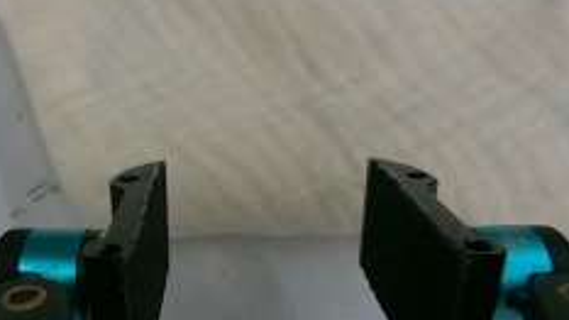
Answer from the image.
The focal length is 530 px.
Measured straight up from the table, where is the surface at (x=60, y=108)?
0 millimeters

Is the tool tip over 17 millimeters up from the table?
yes

